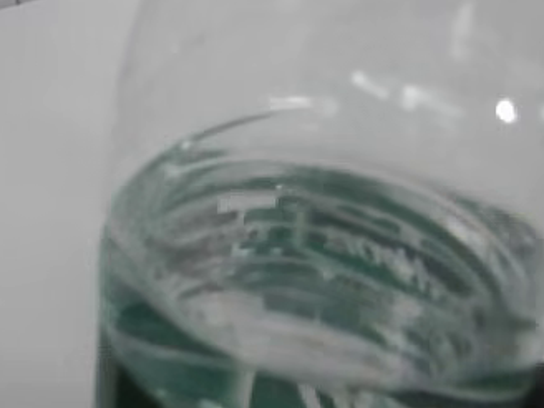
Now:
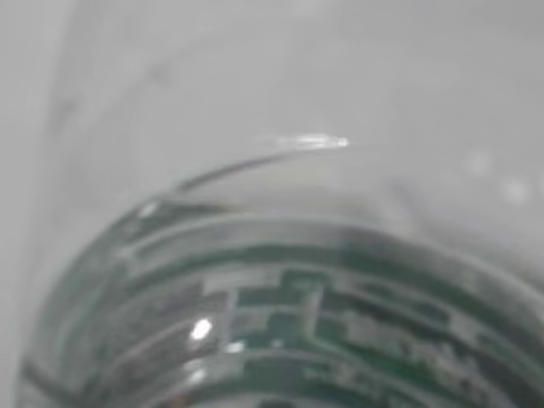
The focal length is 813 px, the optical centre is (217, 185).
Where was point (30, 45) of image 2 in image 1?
[57, 45]
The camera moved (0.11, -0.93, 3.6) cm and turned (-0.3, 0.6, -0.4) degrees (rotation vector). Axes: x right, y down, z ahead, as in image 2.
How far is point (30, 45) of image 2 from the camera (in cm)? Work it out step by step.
In image 1: (57, 45)
Lens distortion: small
Corrected for the turn = (57, 45) rotated by (0.3, -0.6, 0.4) degrees = (49, 39)
Parallax in x = 49 - 30 = 19 px
Pixels from centre = 49 - 217 = -168 px
Depth = (focal length · move right - pixels from centre · move ahead) / parallax = (813 · 0.11 - (-168) · 3.6) / 19 = (89.43 - (-604.8)) / 19 = 694.23 / 19 = 36.5 cm
